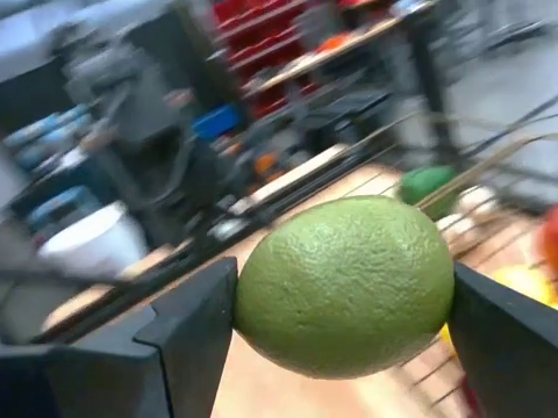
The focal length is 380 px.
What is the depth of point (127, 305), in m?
0.673
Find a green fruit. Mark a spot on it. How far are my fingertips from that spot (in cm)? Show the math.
Where the fingertips would meet: at (348, 274), depth ≈ 10.9 cm
Green fruit: at (347, 282), depth ≈ 8.4 cm
Forward = object depth − fingertip depth = 8.4 − 10.9 = -2.5 cm
Right of the fingertips ≈ -0.3 cm
Down from the fingertips ≈ -0.2 cm
Total distance = √(forward² + right² + down²) = √((-2.5)² + (-0.3)² + (-0.2)²) = 2.5 cm
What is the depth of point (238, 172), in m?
0.439
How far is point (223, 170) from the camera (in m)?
0.419
